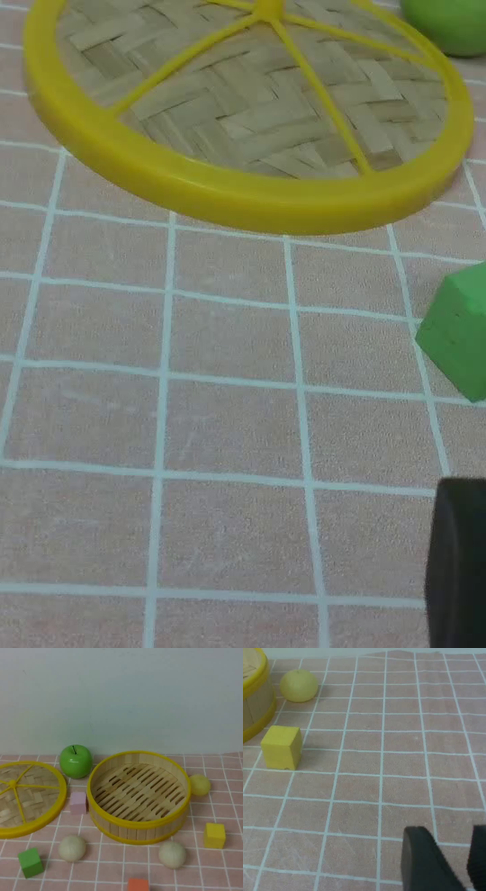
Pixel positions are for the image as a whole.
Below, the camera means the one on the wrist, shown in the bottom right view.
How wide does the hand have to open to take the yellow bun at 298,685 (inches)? 2.2 in
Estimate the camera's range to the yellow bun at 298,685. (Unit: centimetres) 42.8 cm
